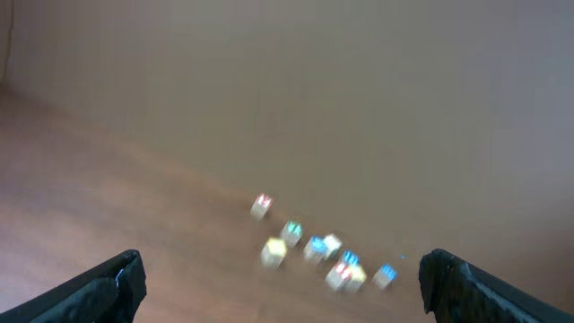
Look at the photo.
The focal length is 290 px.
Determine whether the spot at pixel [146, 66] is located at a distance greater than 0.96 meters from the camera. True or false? False.
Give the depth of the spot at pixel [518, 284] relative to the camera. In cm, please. 74.7 centimeters.
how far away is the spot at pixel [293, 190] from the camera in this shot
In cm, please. 67.0 centimeters.
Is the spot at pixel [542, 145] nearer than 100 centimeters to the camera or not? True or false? True.
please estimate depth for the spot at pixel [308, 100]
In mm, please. 590 millimeters.
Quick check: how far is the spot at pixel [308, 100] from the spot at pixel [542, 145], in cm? 50.0 centimeters.
